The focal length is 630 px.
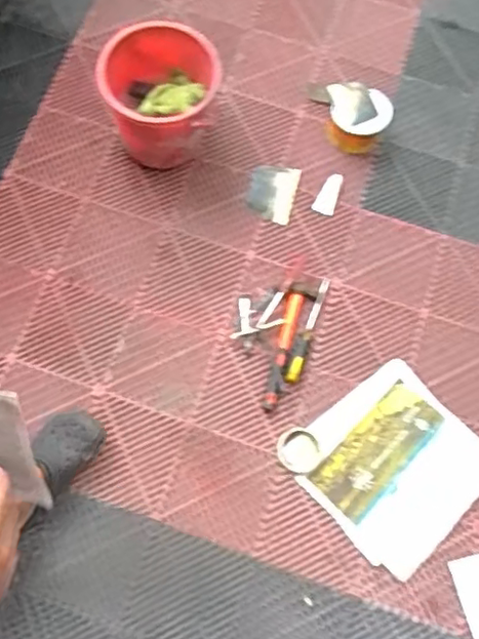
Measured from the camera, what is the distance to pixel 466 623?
1218 millimetres

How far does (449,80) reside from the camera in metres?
1.659

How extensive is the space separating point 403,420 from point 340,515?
23.5 cm

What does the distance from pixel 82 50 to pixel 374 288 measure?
983 mm

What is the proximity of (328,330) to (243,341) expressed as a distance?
18.6 cm

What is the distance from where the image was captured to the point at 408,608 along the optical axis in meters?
1.214

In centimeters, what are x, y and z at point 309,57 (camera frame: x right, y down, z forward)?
(17.7, -67.7, 164.6)

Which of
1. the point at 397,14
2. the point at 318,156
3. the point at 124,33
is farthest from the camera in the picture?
the point at 397,14

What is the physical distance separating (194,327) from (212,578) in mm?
506

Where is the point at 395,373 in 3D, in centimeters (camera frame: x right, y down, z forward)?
(32.3, 11.3, 135.2)

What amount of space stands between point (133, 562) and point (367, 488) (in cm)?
47.7

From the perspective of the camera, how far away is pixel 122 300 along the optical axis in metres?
1.382

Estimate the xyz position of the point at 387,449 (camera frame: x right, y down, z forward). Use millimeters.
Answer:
(293, 261, 1297)

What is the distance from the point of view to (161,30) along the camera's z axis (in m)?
1.384

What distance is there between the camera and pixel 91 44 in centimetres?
164.5

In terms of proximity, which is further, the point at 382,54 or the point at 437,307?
the point at 382,54

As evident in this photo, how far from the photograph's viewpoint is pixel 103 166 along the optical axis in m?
1.508

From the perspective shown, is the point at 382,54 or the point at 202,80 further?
the point at 382,54

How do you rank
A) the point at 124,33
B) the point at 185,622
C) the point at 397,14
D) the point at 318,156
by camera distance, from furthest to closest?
1. the point at 397,14
2. the point at 318,156
3. the point at 124,33
4. the point at 185,622

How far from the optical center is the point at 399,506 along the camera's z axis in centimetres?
126.2

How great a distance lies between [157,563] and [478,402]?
2.398 feet

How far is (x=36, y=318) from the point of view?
53.94 inches

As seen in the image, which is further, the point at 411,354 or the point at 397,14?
the point at 397,14
